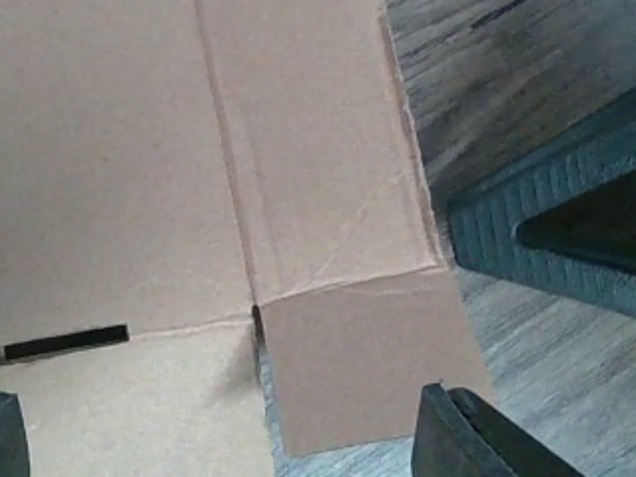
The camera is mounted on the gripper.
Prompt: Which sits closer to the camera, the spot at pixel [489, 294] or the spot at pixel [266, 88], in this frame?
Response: The spot at pixel [266, 88], I think.

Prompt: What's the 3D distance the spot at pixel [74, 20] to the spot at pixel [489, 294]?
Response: The distance is about 0.132 m.

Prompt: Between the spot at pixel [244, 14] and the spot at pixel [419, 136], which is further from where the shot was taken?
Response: My answer is the spot at pixel [419, 136].

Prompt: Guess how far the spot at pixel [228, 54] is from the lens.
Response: It's 0.188 m away.

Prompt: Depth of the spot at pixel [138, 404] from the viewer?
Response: 0.175 m, roughly.

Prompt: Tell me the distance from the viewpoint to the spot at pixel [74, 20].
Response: 0.178 m or so.

